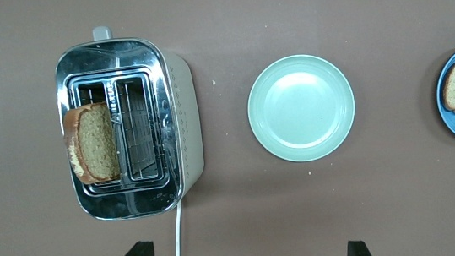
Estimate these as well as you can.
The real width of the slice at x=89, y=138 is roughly 6 centimetres.
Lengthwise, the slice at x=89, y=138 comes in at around 10 centimetres.
